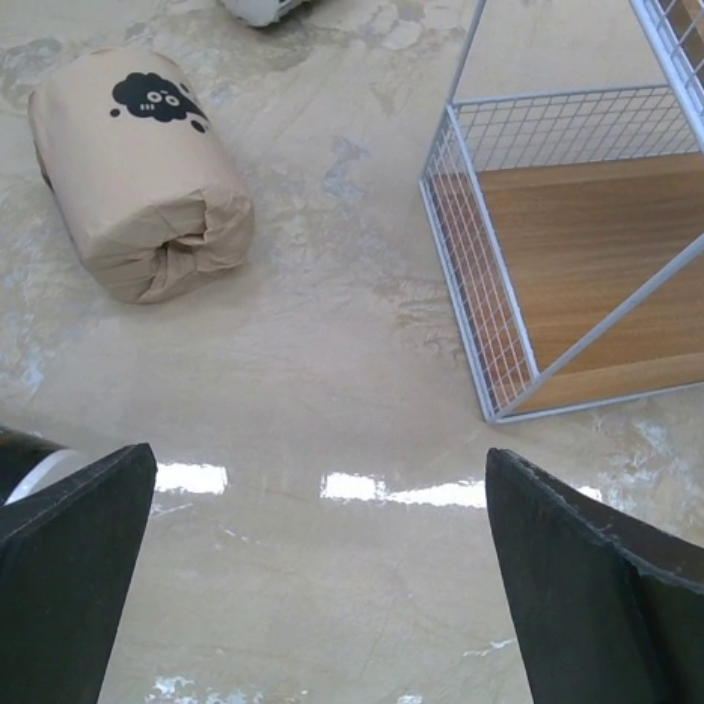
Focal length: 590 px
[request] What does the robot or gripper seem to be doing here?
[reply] It seems to be moving over the floor with its gripper open, perhaps to pick something up.
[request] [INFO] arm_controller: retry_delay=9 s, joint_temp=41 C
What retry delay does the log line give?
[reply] 9 s
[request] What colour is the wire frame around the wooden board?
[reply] The wire frame is a pale grey or white.
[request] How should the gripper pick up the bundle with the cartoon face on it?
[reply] Grip it gently around its sides, since its wrapping looks soft and could crumple or slip.
[request] Measure the gap from the fingertips to the beige roll seen at (142, 174). Answer in millimetres.
[reply] 237
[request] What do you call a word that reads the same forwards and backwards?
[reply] A palindrome
